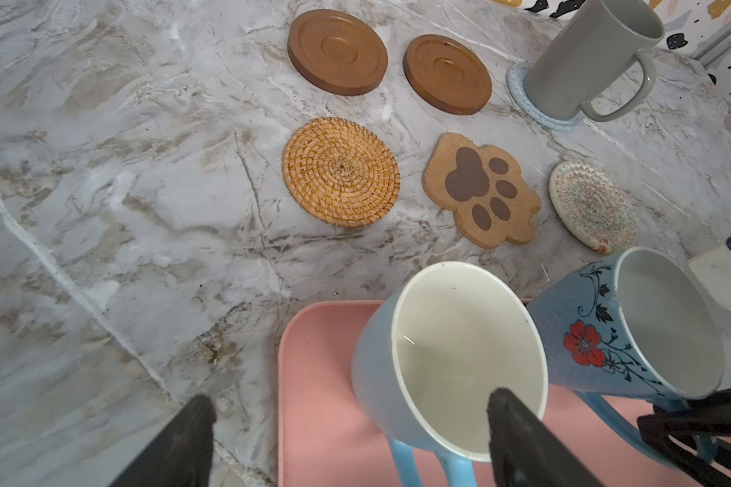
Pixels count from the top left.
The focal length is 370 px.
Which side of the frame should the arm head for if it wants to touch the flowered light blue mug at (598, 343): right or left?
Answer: right
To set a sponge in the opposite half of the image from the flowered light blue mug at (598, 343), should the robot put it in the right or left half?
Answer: left
